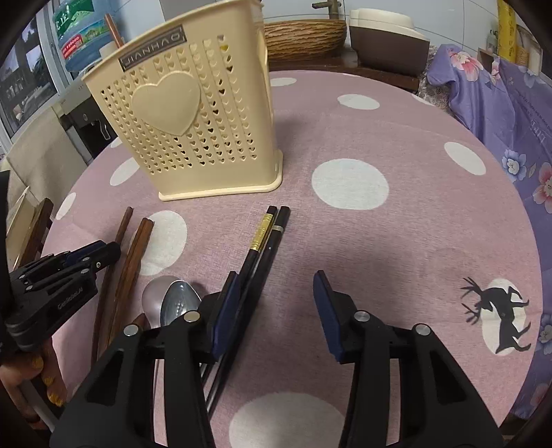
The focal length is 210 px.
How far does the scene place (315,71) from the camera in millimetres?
418

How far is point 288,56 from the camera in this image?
49.6 cm

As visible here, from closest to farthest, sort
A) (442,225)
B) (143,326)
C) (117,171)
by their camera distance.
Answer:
(143,326) < (442,225) < (117,171)

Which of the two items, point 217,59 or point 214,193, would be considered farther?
point 214,193

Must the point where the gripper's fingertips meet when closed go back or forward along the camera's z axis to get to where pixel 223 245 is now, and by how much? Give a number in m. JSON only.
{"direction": "forward", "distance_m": 0.031}

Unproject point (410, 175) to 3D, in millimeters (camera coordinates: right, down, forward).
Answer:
(133, -47, 178)

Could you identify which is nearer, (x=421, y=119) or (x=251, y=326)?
(x=251, y=326)

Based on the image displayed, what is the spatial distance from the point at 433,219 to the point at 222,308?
0.570 feet

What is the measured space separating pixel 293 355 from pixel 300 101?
0.338 m

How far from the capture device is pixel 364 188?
175 mm

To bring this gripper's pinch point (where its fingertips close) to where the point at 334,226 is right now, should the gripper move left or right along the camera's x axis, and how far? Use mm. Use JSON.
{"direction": "right", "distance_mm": 43}

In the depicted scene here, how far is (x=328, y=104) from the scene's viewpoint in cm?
28.4

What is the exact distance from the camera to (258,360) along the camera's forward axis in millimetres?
108

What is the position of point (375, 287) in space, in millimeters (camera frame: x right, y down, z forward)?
(65, 43, 125)

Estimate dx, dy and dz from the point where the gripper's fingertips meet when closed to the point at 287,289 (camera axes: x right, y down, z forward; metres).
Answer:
(0.006, 0.007, 0.005)

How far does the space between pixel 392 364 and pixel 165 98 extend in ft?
0.736

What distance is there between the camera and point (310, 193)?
7.08 inches

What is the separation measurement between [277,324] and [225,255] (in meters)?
0.064

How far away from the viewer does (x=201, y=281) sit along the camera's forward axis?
5.72 inches

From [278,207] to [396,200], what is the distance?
10.3 cm

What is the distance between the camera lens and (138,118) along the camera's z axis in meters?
0.122

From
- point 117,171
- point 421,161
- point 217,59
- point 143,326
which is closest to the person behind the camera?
point 217,59

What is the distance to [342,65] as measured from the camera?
0.452m

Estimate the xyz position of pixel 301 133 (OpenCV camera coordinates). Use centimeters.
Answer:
(2.9, -10.7, 23.9)

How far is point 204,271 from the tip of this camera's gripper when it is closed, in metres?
0.059

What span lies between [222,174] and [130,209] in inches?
4.97

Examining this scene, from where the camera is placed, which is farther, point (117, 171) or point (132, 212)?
point (117, 171)
